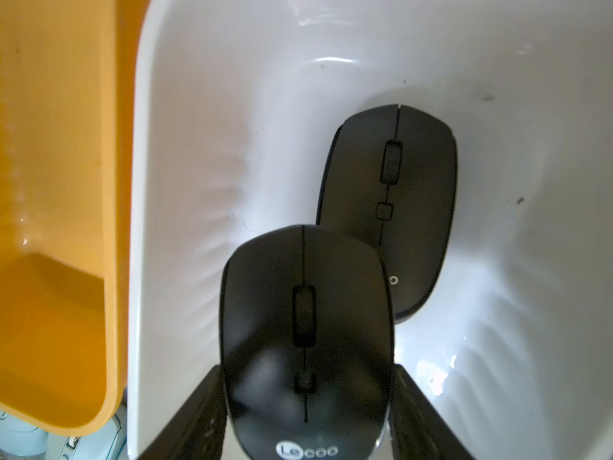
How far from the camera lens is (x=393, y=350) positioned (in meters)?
0.07

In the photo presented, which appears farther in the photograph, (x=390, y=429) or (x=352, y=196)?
(x=352, y=196)

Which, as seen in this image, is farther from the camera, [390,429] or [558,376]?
[558,376]

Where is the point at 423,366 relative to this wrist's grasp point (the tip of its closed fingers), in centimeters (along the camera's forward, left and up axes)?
(5.5, -6.9, -2.2)

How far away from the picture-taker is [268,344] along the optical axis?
70 mm

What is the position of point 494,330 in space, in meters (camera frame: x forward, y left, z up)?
(0.135, -0.096, -0.048)

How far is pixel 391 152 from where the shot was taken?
0.11m

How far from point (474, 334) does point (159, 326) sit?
0.15m

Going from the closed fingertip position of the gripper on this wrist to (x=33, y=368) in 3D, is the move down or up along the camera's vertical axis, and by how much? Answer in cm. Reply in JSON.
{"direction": "down", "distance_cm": 2.8}

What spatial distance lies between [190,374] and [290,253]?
9.9cm

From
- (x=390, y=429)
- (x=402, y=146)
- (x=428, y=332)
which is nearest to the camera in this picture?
(x=390, y=429)

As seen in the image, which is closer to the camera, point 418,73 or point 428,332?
point 418,73

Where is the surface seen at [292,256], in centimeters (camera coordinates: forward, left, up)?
(7.7, 0.4, -0.7)

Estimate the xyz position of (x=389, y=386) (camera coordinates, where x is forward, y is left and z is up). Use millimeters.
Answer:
(72, -23, -41)

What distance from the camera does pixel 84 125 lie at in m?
0.16

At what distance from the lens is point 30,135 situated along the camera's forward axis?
17.3 centimetres

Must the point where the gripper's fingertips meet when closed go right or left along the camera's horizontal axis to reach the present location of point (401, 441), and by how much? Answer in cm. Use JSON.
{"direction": "right", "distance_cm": 2.6}

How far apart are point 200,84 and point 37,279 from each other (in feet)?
0.72

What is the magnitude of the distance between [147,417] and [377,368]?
105mm

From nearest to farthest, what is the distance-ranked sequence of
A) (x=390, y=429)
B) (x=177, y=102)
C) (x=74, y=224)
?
(x=390, y=429), (x=177, y=102), (x=74, y=224)

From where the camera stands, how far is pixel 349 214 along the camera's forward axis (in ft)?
0.39

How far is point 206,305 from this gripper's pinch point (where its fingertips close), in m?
0.07

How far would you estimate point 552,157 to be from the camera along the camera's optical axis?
11.6cm

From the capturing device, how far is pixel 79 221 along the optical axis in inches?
7.13

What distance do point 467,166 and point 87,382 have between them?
0.23 metres

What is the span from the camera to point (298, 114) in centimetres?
13.0

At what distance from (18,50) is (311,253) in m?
0.24
